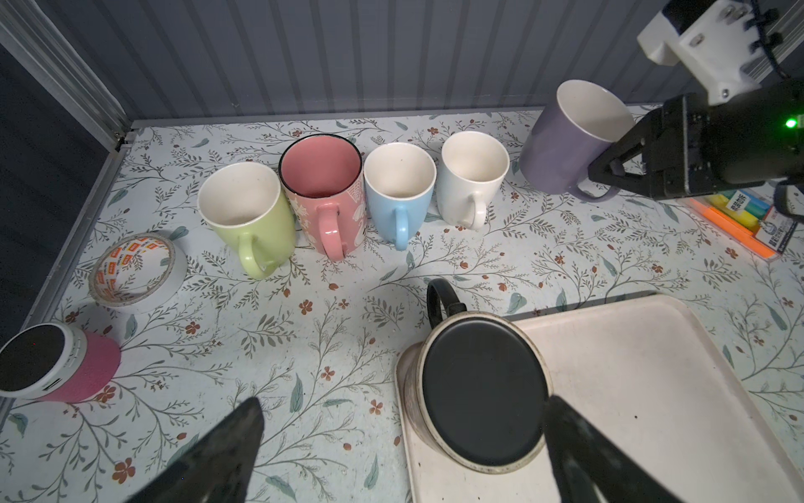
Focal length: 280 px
1. Sliding the tray at (x=652, y=370) straight sideways out of the frame, which way is the longer trip, right or left? Answer in JSON.
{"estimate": "left"}
2. In top-left-origin pixel coordinates, would checking whether the y of the black mug at (x=483, y=388) exceeds the y of the tilted purple mug at (x=561, y=148) return true? Answer in JSON.
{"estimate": "yes"}
